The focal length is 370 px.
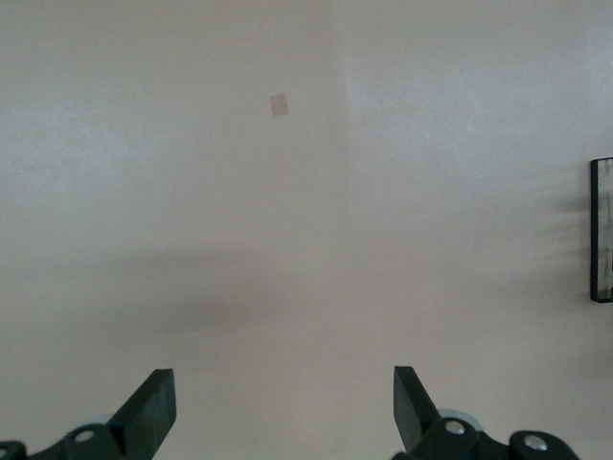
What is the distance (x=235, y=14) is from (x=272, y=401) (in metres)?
0.606

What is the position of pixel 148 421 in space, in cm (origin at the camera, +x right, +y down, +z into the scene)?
(-5.5, 6.4, 12.6)

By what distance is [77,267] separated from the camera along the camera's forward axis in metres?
0.591

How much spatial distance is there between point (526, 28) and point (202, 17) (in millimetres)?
468

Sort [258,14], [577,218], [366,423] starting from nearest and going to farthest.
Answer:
[258,14]
[577,218]
[366,423]

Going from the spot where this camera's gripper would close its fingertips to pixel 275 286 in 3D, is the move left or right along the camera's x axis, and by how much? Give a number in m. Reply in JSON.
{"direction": "left", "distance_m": 0.044}

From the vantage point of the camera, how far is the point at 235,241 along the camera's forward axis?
1.911 feet

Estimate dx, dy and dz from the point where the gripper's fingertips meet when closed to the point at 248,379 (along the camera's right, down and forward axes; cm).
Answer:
(-9.1, 18.1, 45.3)

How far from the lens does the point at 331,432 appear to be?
0.631 meters

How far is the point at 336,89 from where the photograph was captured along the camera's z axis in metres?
0.546

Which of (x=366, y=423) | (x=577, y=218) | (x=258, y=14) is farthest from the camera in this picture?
(x=366, y=423)

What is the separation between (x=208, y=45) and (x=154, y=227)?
28.5 cm

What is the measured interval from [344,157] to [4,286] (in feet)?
1.914

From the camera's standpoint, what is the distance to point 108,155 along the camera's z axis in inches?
22.21

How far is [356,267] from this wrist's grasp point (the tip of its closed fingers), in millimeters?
431

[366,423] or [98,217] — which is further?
[366,423]

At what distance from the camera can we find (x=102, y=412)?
0.628 m

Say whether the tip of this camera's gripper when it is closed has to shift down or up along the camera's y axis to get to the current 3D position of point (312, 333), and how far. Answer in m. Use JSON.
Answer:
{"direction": "down", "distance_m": 0.100}

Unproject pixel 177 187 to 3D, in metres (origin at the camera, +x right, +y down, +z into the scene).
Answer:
(-0.203, -0.072, 0.570)

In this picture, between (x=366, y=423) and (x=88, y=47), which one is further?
(x=366, y=423)

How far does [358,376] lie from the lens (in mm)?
615

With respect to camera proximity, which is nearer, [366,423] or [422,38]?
[422,38]

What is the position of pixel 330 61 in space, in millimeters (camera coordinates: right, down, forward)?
(31, -252, 541)

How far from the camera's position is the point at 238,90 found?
54.8 cm

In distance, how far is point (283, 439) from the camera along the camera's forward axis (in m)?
0.634

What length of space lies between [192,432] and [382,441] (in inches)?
12.90

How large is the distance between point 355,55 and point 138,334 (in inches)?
21.87
